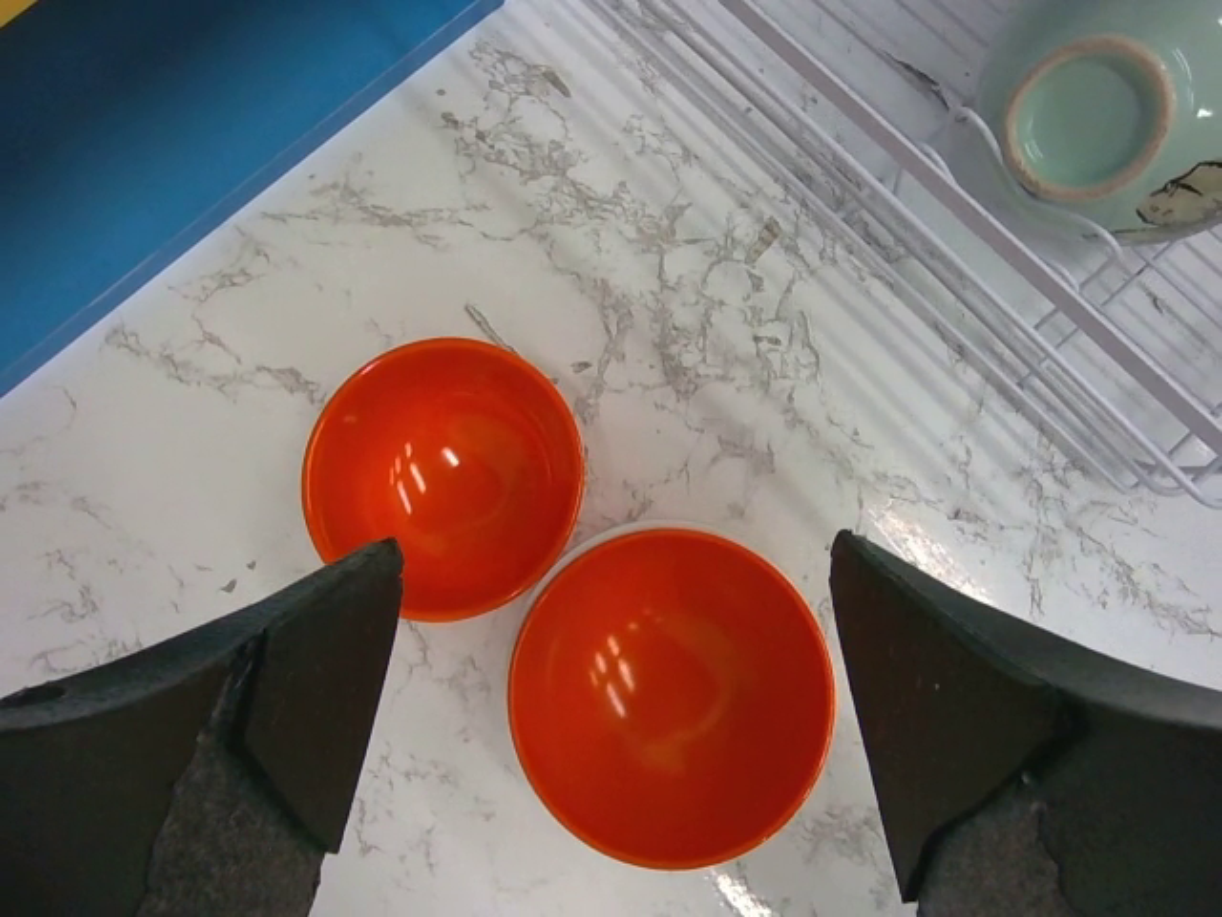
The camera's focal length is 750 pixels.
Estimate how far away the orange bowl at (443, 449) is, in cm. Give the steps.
Physical span ≈ 10.9 cm
Opposite edges: (335, 396), (556, 556)
Span in pixels = sqrt((556 - 335)^2 + (556 - 396)^2) = 273 px
Distance from the camera = focal length * physical span / span in pixels = 750 * 10.9 / 273 = 29.9 cm
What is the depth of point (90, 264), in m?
0.372
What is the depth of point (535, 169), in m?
0.374
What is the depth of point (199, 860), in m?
0.079
